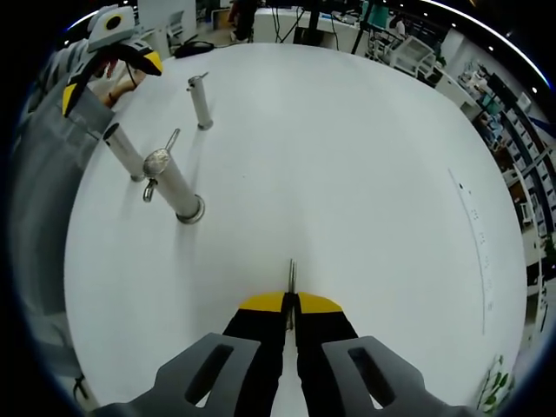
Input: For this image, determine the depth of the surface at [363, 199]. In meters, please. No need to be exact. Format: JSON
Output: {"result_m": 0.16}
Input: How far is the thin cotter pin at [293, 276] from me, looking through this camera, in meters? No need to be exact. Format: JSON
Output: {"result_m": 0.12}
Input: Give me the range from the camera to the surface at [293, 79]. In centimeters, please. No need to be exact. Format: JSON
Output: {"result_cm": 24}
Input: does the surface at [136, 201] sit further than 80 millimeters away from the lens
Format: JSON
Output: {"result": true}
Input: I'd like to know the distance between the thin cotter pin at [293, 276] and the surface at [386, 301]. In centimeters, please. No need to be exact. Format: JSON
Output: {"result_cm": 8}
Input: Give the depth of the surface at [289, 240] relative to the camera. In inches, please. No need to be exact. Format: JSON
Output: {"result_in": 5}
